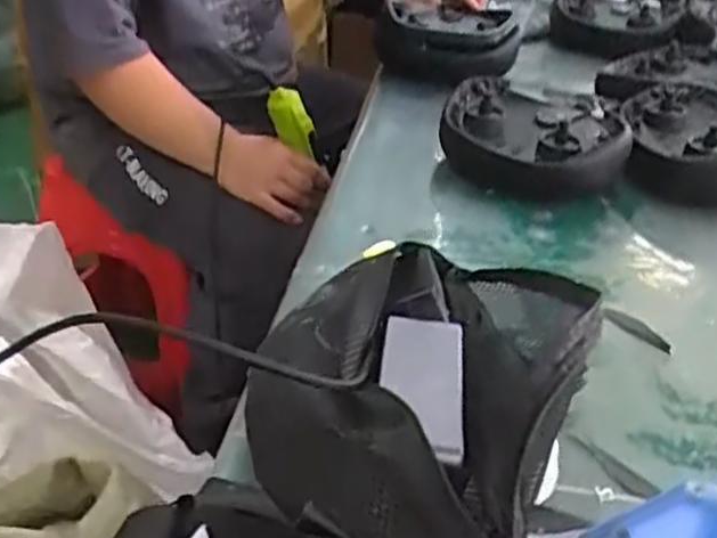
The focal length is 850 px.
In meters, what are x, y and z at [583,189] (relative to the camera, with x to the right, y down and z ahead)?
(0.223, -0.079, 0.851)

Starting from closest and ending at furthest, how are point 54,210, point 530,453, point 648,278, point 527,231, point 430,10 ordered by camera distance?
point 530,453 → point 648,278 → point 527,231 → point 430,10 → point 54,210

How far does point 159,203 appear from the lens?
1256mm

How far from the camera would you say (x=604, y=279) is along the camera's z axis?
2.367 feet

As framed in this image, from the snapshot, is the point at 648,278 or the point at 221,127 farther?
the point at 221,127

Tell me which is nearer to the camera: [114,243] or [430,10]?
[430,10]

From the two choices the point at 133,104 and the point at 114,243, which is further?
the point at 114,243

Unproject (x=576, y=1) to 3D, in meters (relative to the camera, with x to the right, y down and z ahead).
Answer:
(0.373, -0.458, 1.466)

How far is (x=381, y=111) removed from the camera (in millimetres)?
1096

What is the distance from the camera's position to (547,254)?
0.76m

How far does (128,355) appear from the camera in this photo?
1526mm

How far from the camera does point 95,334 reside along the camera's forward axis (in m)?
1.36

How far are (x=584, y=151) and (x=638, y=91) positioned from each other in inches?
8.68

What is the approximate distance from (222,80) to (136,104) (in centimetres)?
16.9

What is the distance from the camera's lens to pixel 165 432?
1301mm

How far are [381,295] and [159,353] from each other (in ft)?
3.35

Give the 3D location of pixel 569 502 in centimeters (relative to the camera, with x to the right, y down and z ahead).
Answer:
(12.1, 13.4, 49.3)

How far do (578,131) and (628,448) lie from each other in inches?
16.61

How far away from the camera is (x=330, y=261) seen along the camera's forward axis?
702 mm

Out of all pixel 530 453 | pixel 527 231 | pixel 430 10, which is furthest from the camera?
pixel 430 10

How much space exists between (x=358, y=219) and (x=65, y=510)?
42.7 cm

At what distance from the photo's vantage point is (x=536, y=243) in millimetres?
783

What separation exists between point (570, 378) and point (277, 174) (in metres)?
0.85
